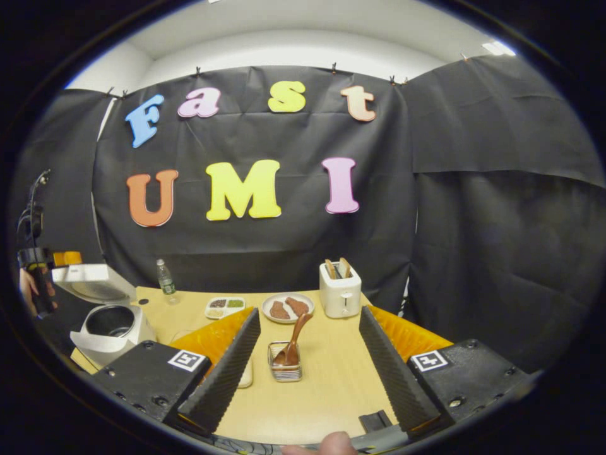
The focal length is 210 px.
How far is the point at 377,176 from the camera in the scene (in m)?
0.996

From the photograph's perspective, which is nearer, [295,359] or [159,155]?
[295,359]

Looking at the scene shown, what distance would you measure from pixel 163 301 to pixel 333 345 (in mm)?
777

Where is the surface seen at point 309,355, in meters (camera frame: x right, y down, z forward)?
(0.016, 0.412, 0.469)

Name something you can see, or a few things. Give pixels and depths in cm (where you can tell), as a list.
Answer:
- toaster [340, 292]: 62.7 cm
- water bottle [165, 280]
- white rice cooker [112, 325]
- wire chopstick holder [285, 371]
- small divided dish [225, 308]: 70.7 cm
- pale tabletop [332, 378]: 36.8 cm

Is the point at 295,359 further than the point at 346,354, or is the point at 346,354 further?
the point at 346,354

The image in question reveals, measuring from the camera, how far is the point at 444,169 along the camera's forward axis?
795 millimetres

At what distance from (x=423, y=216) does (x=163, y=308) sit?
139.2cm

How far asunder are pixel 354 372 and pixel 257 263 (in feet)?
2.315

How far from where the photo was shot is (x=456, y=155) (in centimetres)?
70.3

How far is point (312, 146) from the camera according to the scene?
956mm

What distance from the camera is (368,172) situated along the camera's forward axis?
0.985 m

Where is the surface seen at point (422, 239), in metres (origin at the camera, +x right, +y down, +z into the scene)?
(0.650, 0.070, 0.964)

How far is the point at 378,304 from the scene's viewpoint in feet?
3.504

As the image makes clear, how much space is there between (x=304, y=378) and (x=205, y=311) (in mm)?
510

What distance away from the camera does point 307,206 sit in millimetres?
963

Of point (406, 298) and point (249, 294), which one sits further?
point (406, 298)

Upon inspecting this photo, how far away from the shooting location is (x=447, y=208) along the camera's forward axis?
0.799 m
